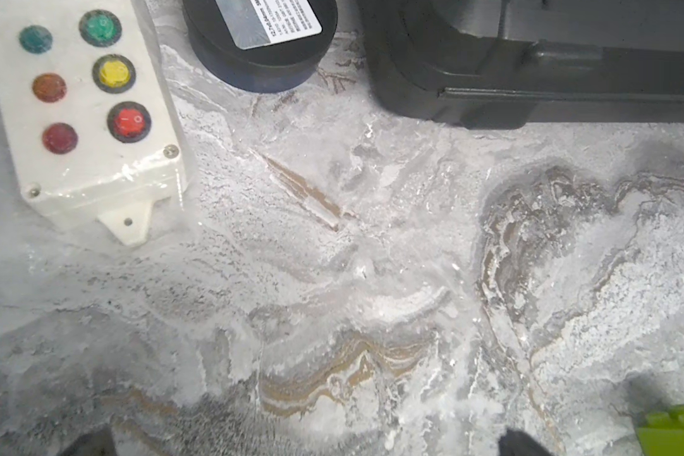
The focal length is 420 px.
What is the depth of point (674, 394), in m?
0.220
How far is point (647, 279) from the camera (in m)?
0.243
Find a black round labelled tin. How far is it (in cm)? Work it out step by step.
Location: (271, 68)
Opposite edges: (184, 15), (337, 15)
Apparent size = 337 - 184 = 153 px
Physical size ≈ 8.0 cm
Distance from the camera = focal length · physical size / apparent size = 420 · 8.0 / 153 = 22.0 cm
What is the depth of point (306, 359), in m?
0.186
